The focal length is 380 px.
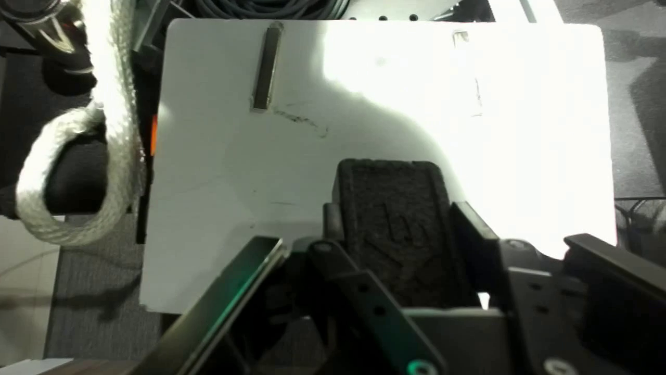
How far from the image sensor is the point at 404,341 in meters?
0.075

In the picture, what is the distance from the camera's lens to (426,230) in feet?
0.514

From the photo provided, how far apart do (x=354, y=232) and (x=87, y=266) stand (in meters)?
1.271

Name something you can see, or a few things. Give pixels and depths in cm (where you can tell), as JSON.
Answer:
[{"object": "white plate", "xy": [218, 182], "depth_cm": 24.9}, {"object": "dark grey felt-like block", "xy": [389, 192], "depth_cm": 16.9}, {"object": "white rope", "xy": [115, 155]}]

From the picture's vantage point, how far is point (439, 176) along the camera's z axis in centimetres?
17.6

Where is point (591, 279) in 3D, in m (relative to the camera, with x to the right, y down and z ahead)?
(0.075, 0.027, 0.112)

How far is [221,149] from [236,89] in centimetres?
4.2

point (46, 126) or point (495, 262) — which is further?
point (46, 126)

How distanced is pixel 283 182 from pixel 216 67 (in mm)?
92

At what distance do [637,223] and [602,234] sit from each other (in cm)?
108.0

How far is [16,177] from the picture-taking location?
29.7cm

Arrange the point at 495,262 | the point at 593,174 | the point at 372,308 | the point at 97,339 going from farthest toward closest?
1. the point at 97,339
2. the point at 593,174
3. the point at 495,262
4. the point at 372,308

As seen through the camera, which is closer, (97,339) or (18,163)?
(18,163)

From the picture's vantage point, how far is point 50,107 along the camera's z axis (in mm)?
307

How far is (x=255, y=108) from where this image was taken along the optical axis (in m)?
0.254

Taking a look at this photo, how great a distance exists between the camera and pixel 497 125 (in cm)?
25.0

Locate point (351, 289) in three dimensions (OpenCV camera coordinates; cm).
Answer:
(0.5, 2.5, 9.5)

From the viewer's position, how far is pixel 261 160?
250mm
